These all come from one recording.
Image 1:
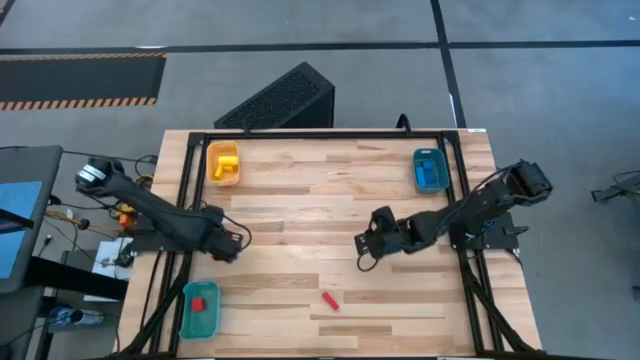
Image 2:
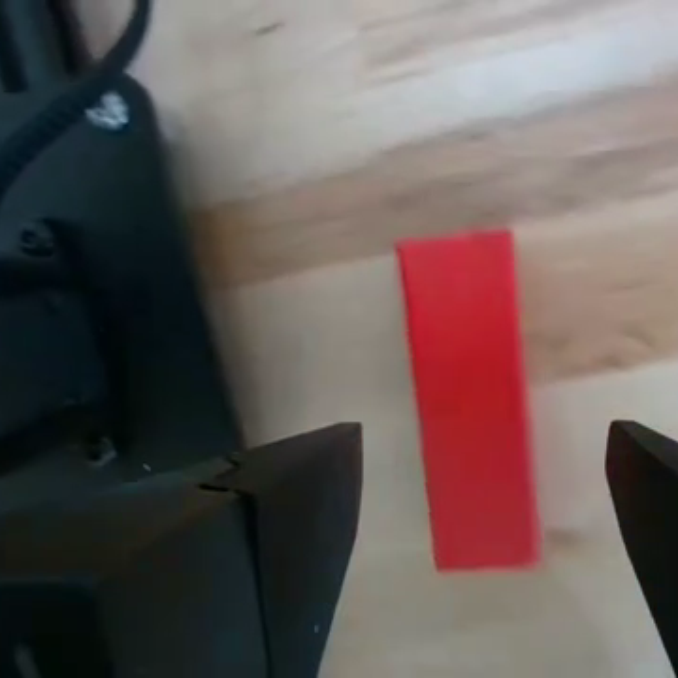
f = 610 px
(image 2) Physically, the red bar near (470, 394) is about four inches in length.
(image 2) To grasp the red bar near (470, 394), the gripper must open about one inch.
